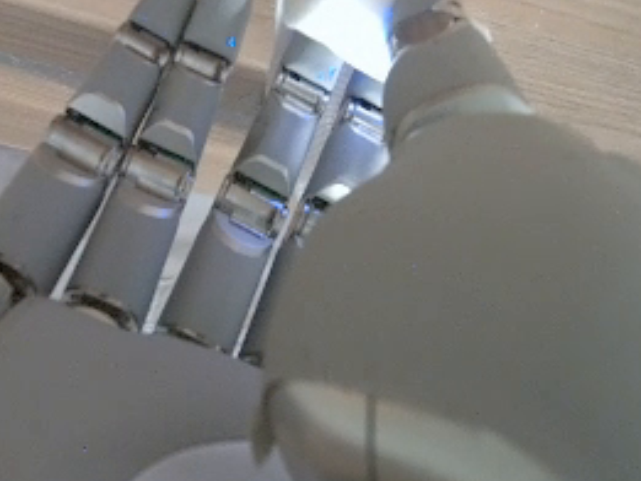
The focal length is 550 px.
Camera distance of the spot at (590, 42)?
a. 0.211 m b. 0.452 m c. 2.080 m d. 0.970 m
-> a
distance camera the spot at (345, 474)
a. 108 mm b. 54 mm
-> b
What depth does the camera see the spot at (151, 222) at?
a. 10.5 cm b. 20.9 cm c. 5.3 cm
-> a
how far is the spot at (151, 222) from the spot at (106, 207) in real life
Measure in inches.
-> 0.4 in.
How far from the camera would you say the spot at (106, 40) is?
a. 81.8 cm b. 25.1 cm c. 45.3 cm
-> b
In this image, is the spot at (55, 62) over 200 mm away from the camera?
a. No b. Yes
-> b
